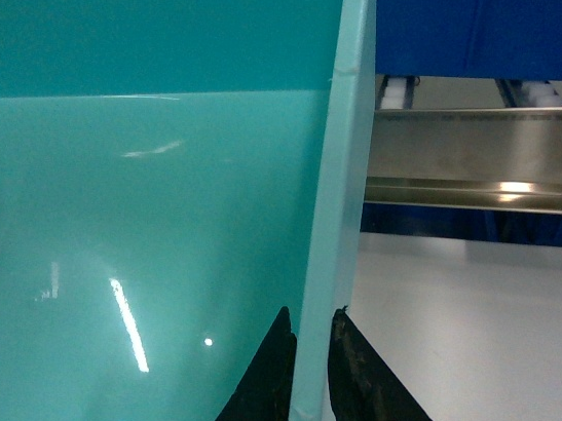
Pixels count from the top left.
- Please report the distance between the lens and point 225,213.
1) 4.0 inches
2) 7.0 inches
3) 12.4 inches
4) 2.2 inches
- 2) 7.0 inches
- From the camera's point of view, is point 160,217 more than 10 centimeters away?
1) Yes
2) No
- 1) Yes
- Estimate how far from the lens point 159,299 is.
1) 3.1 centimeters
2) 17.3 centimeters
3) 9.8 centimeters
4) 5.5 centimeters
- 2) 17.3 centimeters
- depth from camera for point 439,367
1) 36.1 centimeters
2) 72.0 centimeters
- 1) 36.1 centimeters
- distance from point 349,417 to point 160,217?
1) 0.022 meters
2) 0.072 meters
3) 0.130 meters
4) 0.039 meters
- 3) 0.130 meters
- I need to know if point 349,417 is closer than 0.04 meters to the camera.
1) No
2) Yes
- 1) No
